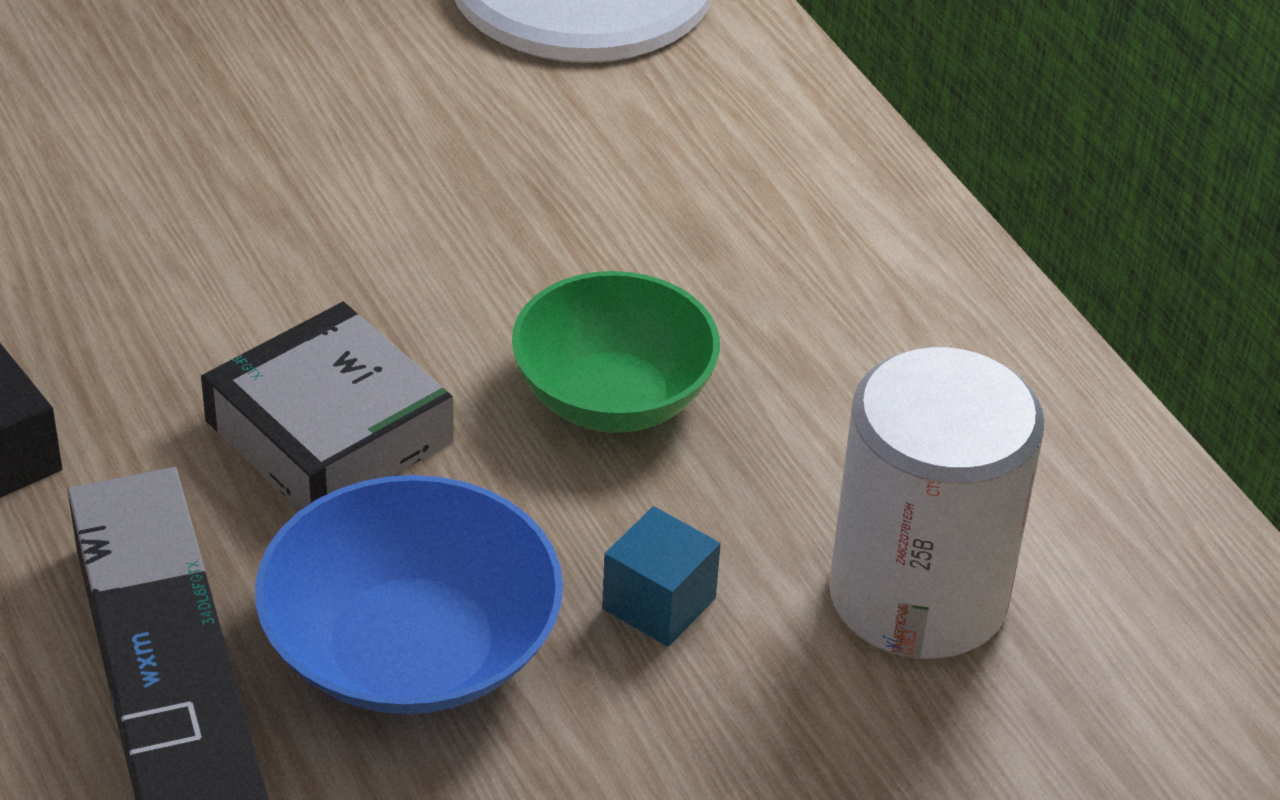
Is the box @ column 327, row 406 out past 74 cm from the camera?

Yes

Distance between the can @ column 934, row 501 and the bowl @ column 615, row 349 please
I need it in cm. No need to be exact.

About 23 cm

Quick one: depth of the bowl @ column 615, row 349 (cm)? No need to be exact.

About 122 cm

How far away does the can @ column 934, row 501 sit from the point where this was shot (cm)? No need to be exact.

About 103 cm

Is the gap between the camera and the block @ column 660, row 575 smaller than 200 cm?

Yes

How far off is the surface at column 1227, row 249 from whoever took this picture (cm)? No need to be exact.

About 144 cm

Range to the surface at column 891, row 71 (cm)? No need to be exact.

About 172 cm

